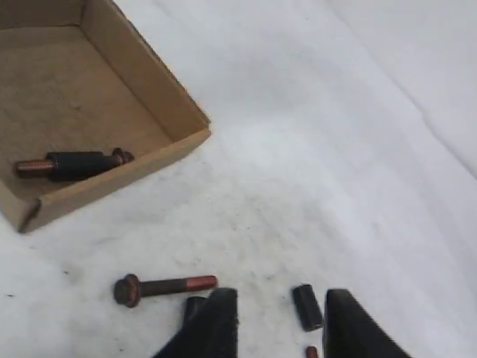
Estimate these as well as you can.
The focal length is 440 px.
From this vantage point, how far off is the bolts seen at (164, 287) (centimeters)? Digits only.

28.2

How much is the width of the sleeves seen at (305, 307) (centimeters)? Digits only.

1.8

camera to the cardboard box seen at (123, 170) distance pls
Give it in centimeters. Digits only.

27.3

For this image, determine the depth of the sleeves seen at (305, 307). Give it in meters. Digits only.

0.345

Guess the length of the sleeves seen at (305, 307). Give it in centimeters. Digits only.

3.6

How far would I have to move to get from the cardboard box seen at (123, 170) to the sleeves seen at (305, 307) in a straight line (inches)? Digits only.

6.8

